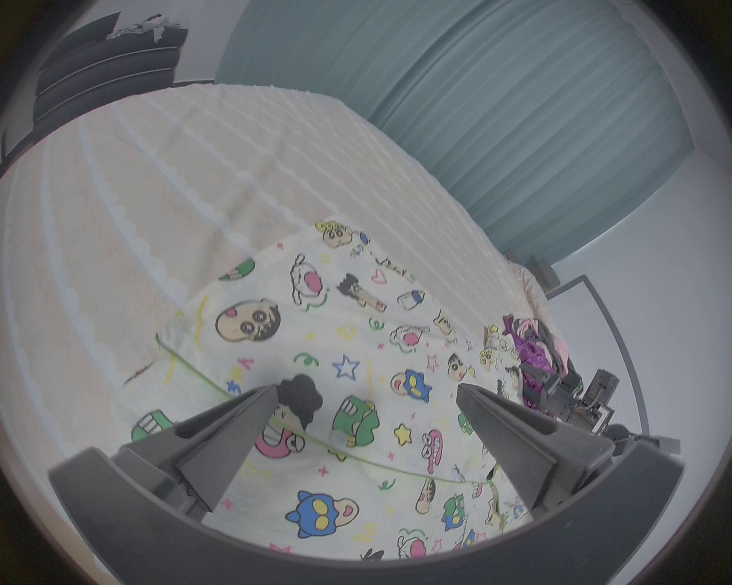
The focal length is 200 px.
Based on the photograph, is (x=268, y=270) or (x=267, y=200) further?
(x=267, y=200)

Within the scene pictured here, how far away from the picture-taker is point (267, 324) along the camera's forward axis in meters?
0.154

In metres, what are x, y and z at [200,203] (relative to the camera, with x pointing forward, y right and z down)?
(0.161, -0.173, -0.094)

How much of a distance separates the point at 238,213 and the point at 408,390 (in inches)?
10.67

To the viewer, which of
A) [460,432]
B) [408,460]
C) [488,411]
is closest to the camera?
[488,411]

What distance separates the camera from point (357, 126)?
0.657m

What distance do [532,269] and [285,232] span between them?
73.40 inches

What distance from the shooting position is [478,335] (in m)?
0.372

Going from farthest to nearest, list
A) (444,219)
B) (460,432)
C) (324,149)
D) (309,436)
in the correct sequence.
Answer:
(444,219)
(324,149)
(460,432)
(309,436)

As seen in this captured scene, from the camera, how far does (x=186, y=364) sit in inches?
4.06

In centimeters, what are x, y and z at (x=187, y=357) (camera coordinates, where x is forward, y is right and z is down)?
(10.5, -12.3, 4.5)

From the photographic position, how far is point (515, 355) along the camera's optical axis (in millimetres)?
396

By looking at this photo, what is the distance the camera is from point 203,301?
127 mm

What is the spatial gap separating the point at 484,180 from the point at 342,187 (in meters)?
1.231

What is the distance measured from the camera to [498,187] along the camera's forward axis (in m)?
1.062

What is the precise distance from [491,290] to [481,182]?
37.30 inches

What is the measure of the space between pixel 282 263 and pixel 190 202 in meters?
0.124

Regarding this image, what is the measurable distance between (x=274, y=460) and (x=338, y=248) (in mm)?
225

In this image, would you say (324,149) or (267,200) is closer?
(267,200)

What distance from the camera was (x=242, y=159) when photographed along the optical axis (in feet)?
0.734

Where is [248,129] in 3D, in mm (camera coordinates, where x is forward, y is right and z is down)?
(264, -212, -298)

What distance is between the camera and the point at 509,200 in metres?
1.090
